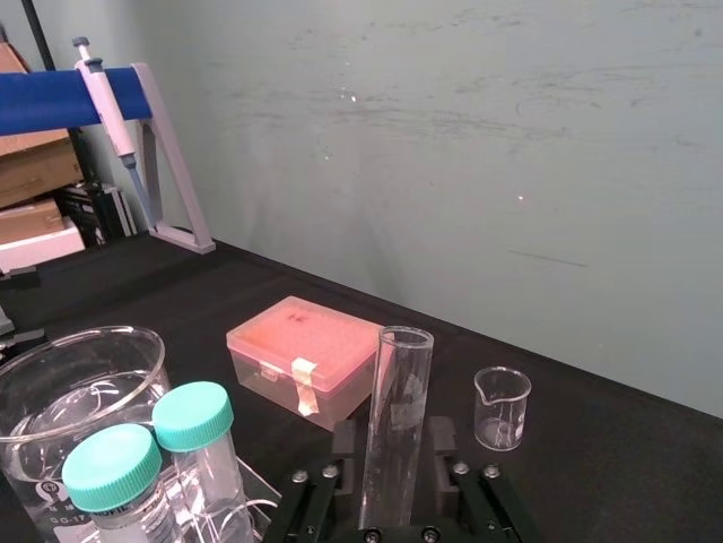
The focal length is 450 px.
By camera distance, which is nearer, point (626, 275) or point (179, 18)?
point (626, 275)

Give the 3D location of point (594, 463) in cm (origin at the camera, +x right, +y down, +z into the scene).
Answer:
(16.1, 13.0, 31.0)

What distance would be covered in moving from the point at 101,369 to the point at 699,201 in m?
0.633

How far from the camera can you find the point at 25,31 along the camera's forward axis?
1702 mm

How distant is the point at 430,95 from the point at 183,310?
48.6 cm

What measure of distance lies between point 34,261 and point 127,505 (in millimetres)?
1669

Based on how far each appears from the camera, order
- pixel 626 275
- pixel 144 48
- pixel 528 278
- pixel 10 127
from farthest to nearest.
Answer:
pixel 144 48 > pixel 528 278 > pixel 626 275 > pixel 10 127

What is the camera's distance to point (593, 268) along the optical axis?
637 mm

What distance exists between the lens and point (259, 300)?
0.550 m

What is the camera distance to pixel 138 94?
2.049 feet

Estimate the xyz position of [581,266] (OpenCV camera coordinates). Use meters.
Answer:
(0.314, -0.018, 0.647)

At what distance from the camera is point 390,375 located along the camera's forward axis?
0.145 metres

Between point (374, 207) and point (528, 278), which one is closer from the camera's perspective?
point (528, 278)

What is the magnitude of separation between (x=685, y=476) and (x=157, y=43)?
134.6 cm

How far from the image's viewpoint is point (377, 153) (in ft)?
2.656

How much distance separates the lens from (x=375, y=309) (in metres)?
0.520

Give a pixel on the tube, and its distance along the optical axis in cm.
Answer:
(398, 430), 14.7 cm

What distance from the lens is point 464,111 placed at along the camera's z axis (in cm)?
67.1
